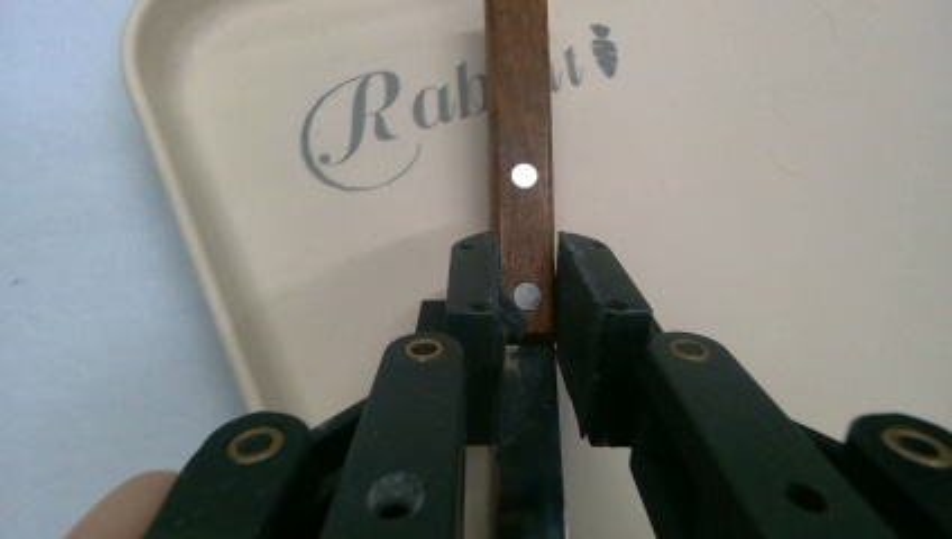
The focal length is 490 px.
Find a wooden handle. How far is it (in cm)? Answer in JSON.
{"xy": [513, 59], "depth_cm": 10.3}
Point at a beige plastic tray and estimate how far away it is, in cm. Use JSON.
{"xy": [755, 133], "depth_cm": 15.4}
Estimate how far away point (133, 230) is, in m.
0.107
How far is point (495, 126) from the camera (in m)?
0.101
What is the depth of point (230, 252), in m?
0.106
